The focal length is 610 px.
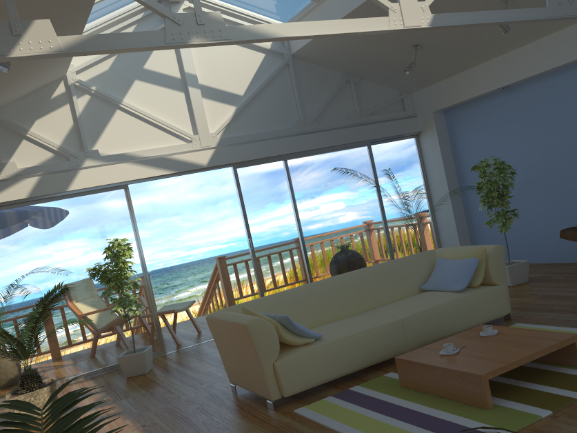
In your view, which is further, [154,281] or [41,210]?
[154,281]

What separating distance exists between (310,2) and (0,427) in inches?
215

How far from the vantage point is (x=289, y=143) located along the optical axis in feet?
25.4

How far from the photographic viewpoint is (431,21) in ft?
12.6

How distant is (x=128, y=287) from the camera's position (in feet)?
20.5

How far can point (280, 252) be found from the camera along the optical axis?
25.1 ft

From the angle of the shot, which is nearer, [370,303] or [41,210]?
[370,303]

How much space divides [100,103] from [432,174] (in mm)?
4572

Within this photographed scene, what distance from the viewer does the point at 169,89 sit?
7.23 m

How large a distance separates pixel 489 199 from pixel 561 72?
1710 mm

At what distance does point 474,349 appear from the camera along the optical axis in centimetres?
380

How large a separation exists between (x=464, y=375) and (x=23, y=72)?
4.64 metres

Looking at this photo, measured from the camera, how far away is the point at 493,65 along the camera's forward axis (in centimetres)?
735

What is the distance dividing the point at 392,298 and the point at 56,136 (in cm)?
397

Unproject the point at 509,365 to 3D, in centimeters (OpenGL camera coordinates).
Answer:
(124, -83, -339)

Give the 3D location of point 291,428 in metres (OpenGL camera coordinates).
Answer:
(0.02, -1.30, -3.71)

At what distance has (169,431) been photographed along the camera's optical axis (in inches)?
164

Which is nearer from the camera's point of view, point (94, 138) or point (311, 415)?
point (311, 415)

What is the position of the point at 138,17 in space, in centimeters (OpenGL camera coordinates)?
(-172, 228, -708)

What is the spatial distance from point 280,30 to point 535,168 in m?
5.00

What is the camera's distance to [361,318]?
15.6 feet

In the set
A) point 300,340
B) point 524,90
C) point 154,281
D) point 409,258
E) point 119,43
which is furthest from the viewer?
point 154,281

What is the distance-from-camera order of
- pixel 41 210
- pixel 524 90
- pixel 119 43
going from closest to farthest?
pixel 119 43 < pixel 41 210 < pixel 524 90
